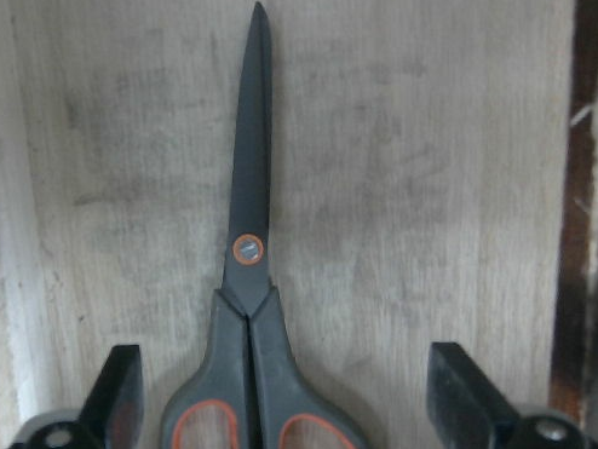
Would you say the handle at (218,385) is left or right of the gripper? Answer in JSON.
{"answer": "left"}
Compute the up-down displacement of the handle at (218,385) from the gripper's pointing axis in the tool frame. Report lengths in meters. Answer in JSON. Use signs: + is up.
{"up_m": -0.027}
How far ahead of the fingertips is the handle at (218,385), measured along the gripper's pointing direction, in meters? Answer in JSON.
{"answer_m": 0.033}
